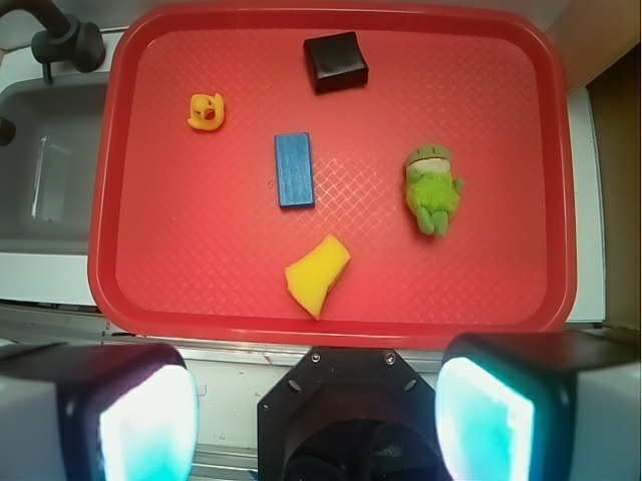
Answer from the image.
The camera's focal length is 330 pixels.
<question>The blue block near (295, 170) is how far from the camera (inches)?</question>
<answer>11.1in from the camera.</answer>
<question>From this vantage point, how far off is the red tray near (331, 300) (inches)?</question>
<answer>The depth is 11.0in.</answer>
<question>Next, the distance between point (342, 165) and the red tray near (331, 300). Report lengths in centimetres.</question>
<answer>They're about 11.8cm apart.</answer>
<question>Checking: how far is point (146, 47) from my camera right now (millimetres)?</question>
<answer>Roughly 310mm from the viewpoint.</answer>
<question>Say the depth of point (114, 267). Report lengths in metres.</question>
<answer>0.291m from the camera.</answer>
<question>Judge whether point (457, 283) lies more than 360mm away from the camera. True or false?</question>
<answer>False.</answer>
